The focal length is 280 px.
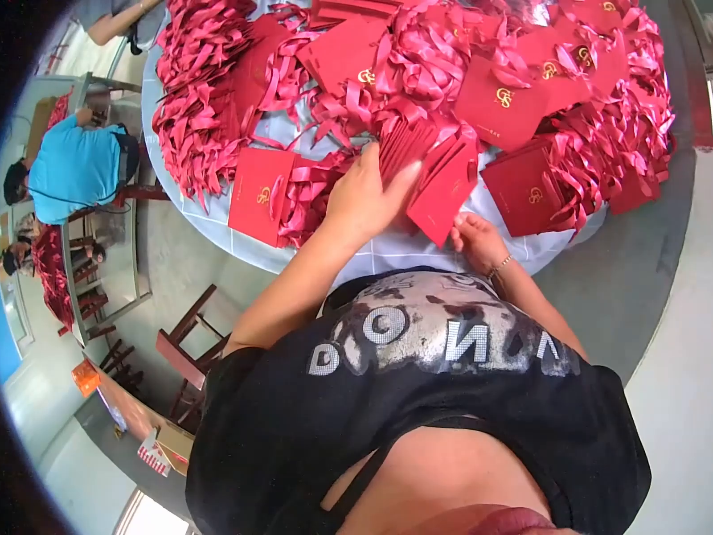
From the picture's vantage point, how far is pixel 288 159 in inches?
14.19

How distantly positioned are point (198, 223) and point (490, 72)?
648 mm

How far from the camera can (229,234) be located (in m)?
0.55

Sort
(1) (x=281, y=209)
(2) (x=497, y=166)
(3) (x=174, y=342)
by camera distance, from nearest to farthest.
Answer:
(1) (x=281, y=209), (2) (x=497, y=166), (3) (x=174, y=342)

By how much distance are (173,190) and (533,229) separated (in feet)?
2.58

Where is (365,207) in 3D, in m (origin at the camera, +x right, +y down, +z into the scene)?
(0.009, -0.066, 0.301)

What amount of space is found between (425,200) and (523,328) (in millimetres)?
224

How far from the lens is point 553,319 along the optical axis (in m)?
0.33

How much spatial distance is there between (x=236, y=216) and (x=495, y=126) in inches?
18.20

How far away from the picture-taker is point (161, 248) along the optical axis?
1.54m

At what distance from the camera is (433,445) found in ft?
0.46

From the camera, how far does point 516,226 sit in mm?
432

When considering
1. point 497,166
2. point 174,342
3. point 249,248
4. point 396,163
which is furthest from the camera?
point 174,342

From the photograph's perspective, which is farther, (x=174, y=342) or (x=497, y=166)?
(x=174, y=342)

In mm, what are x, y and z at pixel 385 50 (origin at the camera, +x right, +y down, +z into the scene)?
(29, -356, 347)

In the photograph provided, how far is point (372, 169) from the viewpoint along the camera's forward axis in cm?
30.9

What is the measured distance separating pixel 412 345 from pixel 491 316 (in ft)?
0.21

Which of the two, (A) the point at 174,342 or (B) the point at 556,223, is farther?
(A) the point at 174,342

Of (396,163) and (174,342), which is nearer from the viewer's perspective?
(396,163)

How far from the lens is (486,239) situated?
402mm

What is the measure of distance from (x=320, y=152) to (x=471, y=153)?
269mm

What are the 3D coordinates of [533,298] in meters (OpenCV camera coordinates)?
(0.267, 0.048, 0.353)

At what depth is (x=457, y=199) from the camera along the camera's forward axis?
0.41 metres
